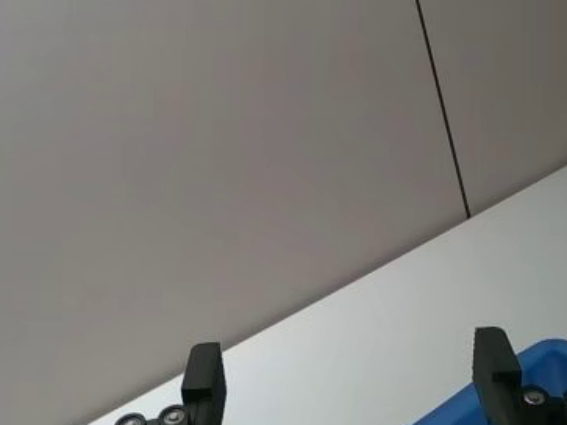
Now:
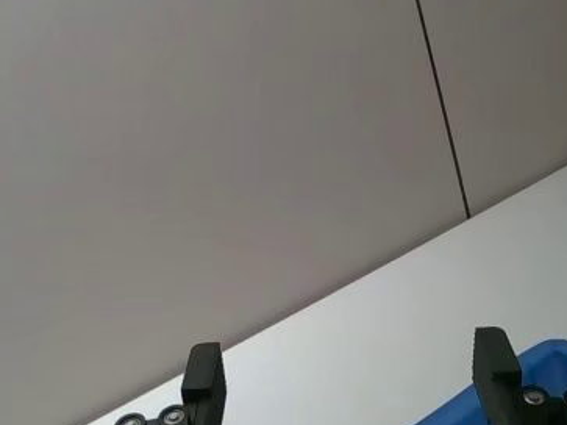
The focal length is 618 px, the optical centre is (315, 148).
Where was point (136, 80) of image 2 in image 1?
[136, 81]
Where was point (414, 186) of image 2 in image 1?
[414, 186]
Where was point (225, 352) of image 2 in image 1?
[225, 352]
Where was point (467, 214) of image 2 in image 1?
[468, 214]
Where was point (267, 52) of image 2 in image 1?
[267, 52]
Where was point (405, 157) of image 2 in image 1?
[405, 157]
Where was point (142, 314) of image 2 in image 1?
[143, 314]
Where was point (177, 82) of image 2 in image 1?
[177, 82]
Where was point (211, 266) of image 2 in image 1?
[211, 266]
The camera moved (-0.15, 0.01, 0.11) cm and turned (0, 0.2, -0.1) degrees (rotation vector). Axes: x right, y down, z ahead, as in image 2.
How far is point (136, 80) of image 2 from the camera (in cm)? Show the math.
In image 1: (136, 81)
Lens distortion: small
Without the rotation = (136, 81) rotated by (0, -0.2, 0.1) degrees = (134, 81)
Shift in x = 134 - 136 = -2 px, too small to triangulate
Depth ≈ 48.7 cm
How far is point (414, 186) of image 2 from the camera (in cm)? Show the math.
In image 1: (414, 186)
Lens distortion: small
Without the rotation = (414, 186) rotated by (0, -0.2, 0.1) degrees = (412, 186)
Shift in x = 412 - 414 = -2 px, too small to triangulate
Depth ≈ 62.6 cm
